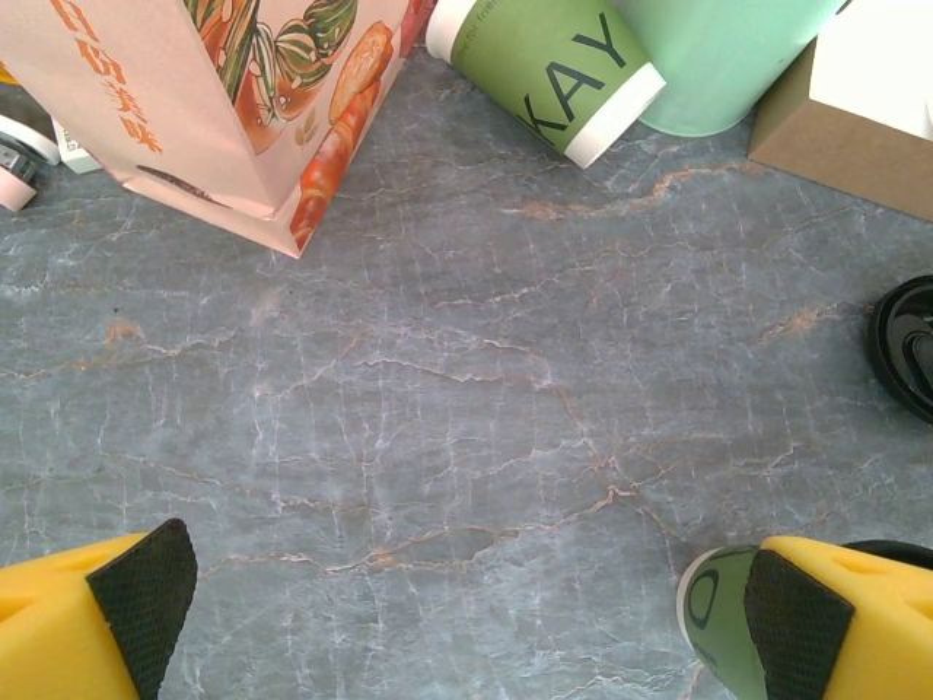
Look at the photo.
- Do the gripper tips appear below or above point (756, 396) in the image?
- In the image, the gripper tips are below point (756, 396).
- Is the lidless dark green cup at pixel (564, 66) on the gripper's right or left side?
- The answer is right.
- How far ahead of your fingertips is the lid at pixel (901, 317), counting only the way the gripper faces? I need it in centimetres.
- Approx. 24.3 centimetres.
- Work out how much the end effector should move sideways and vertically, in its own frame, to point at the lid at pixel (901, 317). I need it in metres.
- Move 0.254 metres right and 0.055 metres down.
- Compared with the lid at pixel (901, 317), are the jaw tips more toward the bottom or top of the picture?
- The jaw tips are closer to the bottom edge than the lid at pixel (901, 317).
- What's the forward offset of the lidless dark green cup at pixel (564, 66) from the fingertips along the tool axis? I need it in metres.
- Looks like 0.248 metres.
